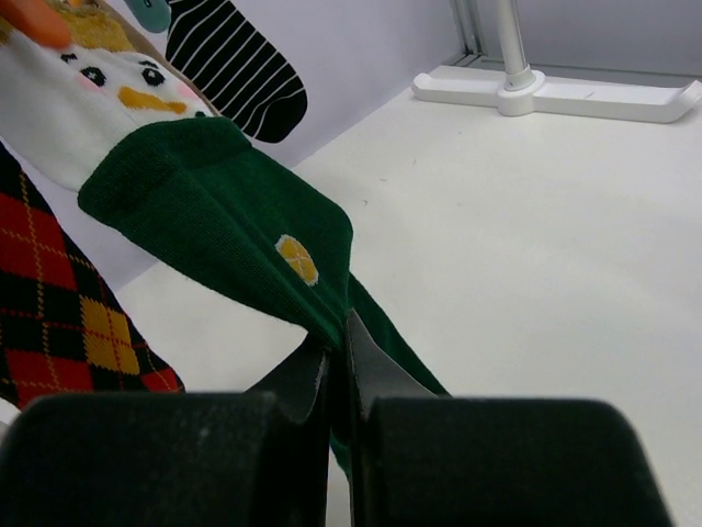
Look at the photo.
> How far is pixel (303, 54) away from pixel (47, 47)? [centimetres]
Just about 57.5 cm.
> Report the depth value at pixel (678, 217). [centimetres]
32.0 cm, roughly.
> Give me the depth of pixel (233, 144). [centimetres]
Estimated at 12.8 cm.
